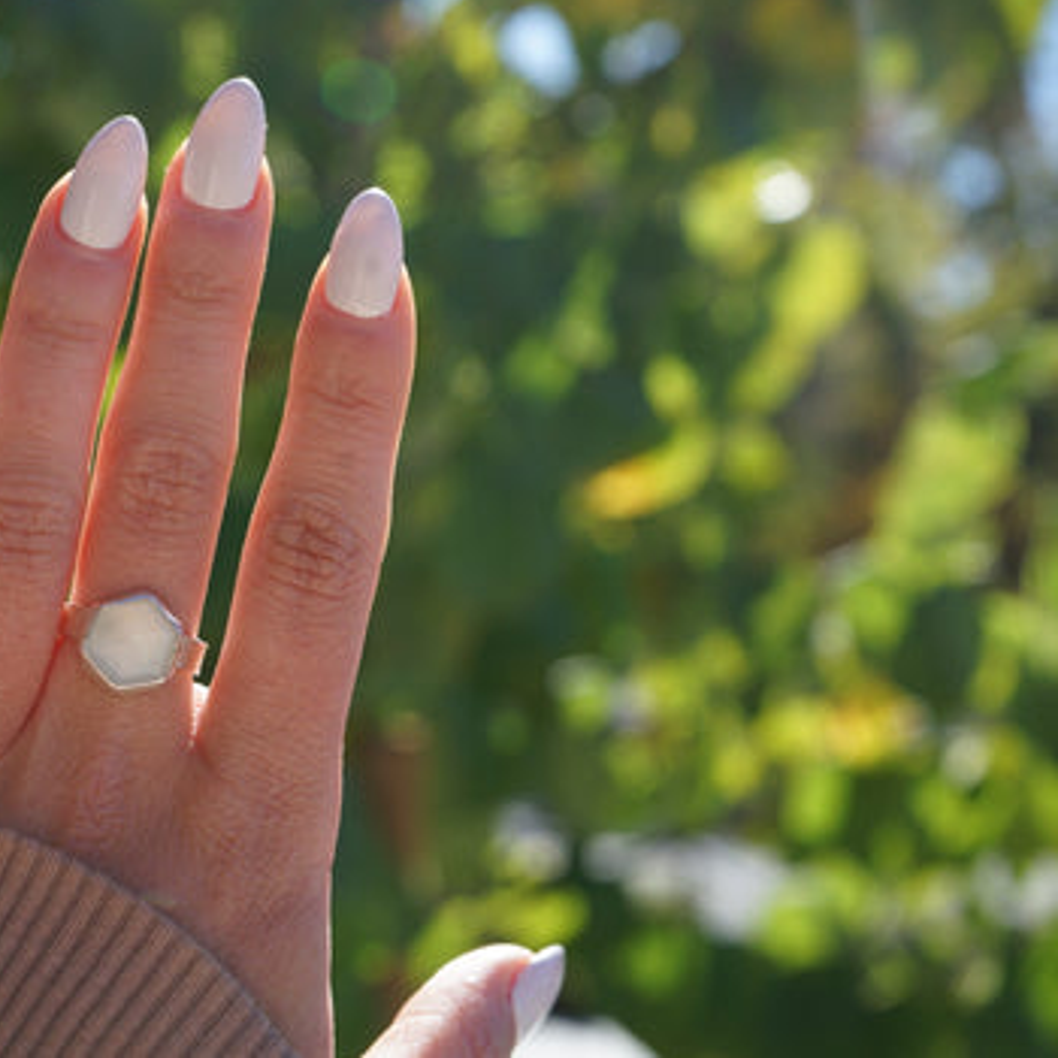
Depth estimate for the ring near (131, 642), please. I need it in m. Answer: Roughly 0.370 m.
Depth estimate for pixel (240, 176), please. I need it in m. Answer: Roughly 0.361 m.
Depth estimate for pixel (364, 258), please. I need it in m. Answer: Roughly 0.357 m.
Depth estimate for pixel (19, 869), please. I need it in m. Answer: Roughly 0.365 m.
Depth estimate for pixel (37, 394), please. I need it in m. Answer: Roughly 0.369 m.
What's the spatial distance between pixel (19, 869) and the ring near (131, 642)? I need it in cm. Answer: Roughly 3.4 cm.
